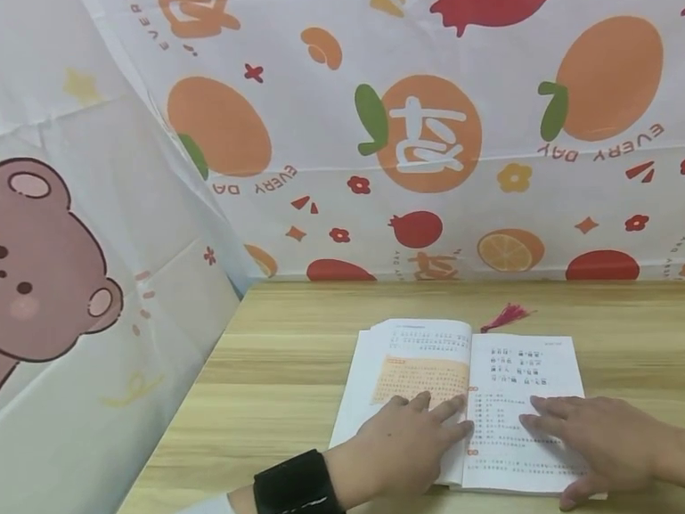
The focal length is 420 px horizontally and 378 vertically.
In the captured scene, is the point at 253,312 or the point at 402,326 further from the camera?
the point at 253,312

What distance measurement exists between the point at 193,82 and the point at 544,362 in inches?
21.35

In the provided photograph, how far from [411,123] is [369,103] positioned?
2.00 inches

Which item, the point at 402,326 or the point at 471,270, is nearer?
the point at 402,326

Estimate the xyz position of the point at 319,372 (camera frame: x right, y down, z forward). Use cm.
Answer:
(-2.9, 16.6, 55.6)

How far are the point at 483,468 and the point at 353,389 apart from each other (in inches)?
7.13

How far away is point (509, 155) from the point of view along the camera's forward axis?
0.485 meters

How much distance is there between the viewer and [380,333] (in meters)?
0.570

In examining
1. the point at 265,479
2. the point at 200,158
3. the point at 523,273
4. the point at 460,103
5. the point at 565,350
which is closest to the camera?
the point at 265,479

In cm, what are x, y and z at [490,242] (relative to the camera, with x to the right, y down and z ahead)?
(21.2, -2.4, 58.4)

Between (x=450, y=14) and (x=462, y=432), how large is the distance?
44.6 cm

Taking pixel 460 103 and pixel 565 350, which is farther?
pixel 565 350

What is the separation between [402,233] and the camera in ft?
1.981

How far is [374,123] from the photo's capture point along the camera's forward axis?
48.6 cm

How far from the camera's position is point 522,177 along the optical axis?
1.639ft

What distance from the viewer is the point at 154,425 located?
0.557 metres

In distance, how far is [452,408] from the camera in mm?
415

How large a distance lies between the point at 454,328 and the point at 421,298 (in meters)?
0.119

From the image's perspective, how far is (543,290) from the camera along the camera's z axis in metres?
0.615

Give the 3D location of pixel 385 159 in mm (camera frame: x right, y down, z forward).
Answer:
(52, -131, 515)

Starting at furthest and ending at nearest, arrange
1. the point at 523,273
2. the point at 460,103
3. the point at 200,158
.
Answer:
the point at 523,273
the point at 200,158
the point at 460,103

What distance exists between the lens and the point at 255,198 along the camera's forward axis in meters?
0.605

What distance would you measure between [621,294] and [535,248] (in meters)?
0.161
